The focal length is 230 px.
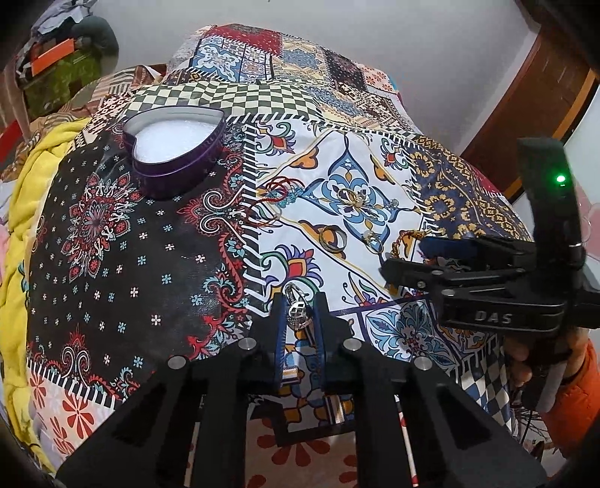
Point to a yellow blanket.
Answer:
(22,195)

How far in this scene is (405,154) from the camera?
0.880 ft

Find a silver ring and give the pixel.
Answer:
[297, 311]

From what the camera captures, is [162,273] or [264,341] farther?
[162,273]

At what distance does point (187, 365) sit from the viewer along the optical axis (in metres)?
0.061

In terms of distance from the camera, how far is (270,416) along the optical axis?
91mm

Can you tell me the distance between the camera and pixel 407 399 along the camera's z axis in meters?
0.057

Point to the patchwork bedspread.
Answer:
(112, 244)

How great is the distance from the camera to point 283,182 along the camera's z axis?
7.61 inches

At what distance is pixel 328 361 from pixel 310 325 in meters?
0.057

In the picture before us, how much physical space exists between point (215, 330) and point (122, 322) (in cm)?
5.7

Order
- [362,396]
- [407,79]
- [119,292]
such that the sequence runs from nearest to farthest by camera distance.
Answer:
[362,396] → [119,292] → [407,79]

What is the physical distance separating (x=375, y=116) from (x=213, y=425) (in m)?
0.657

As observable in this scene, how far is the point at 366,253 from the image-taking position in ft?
0.575

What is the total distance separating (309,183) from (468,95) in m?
2.180

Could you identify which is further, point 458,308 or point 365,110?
point 365,110

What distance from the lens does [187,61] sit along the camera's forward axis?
358mm

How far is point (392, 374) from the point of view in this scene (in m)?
0.063

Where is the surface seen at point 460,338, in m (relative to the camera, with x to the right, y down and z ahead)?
(0.130, 0.078, 0.142)

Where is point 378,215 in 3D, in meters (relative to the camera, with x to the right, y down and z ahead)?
(0.074, -0.025, 0.210)

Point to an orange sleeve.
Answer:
(573, 393)

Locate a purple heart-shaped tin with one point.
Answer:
[176,158]
